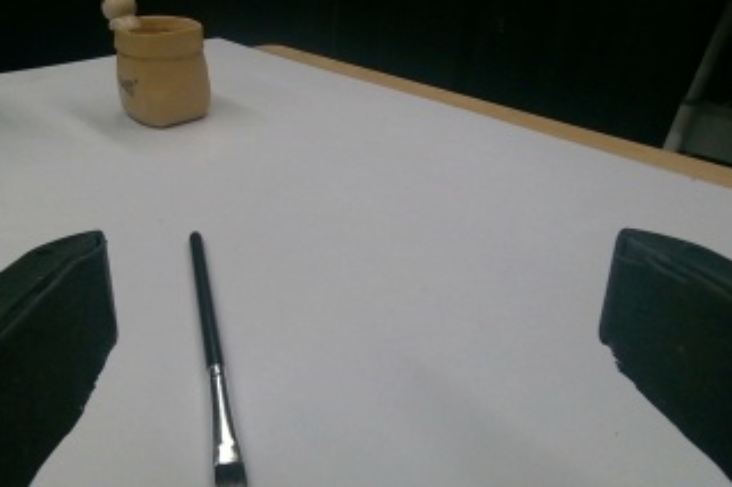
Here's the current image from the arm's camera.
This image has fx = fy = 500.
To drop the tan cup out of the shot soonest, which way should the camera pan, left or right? right
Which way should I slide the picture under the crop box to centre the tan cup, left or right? right
